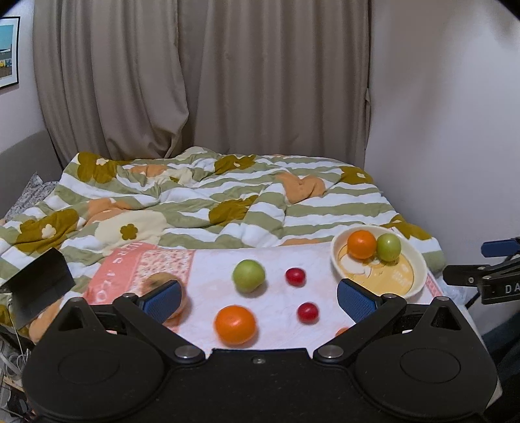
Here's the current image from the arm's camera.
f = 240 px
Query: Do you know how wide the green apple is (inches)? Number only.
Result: 2.1
